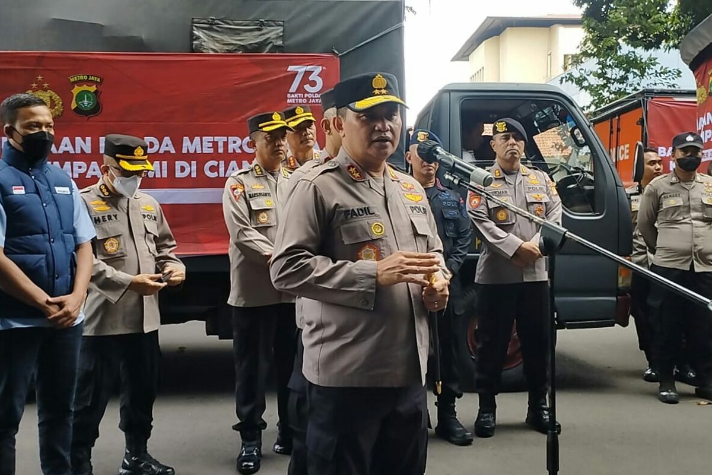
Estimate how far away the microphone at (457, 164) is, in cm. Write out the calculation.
Edges: (418, 144), (489, 185)
Physical size across the view ≈ 36.1 cm
Apparent size = √((489 - 418)² + (185 - 144)²) = 82 px
Focal length ≈ 690 px
Depth = focal length × physical size / apparent size = 690 × 36.1 / 82 = 303.8 cm
